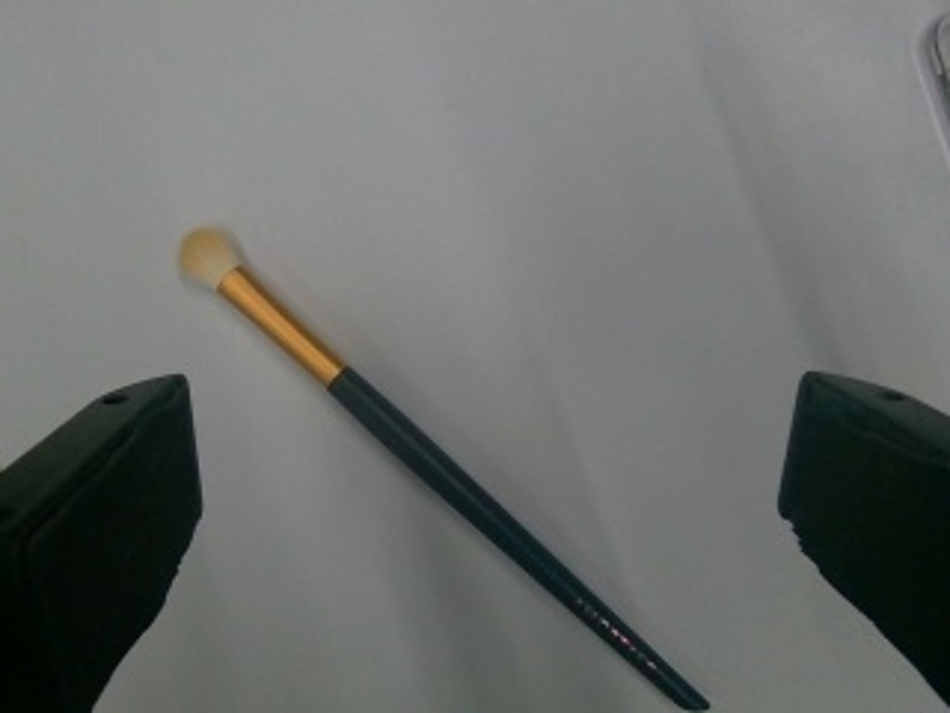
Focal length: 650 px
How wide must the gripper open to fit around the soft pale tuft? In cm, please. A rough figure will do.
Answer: 1 cm
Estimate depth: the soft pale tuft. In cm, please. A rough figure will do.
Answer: 15 cm
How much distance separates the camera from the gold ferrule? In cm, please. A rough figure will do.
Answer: 14 cm
